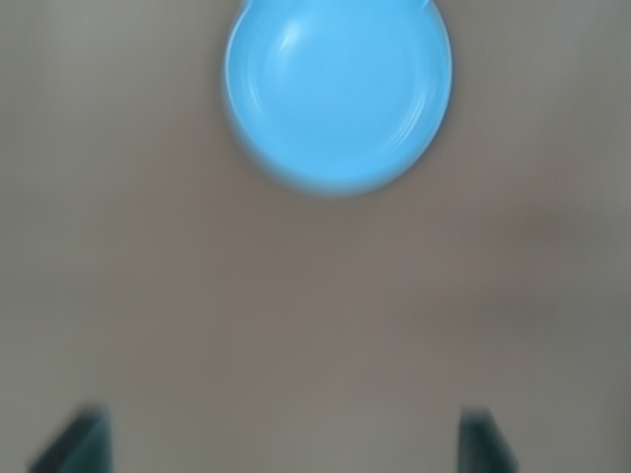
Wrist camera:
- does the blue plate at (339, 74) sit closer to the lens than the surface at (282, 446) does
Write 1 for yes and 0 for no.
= 1
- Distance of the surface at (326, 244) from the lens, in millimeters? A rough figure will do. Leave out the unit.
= 580
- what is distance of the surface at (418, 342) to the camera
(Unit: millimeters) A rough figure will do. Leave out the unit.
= 601
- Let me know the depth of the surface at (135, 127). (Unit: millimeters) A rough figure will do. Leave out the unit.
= 560
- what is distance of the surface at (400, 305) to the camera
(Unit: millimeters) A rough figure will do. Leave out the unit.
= 592
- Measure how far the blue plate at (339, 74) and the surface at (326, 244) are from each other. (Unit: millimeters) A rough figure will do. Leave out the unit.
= 162
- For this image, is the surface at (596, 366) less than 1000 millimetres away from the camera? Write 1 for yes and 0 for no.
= 1
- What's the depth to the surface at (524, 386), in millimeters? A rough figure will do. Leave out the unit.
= 607
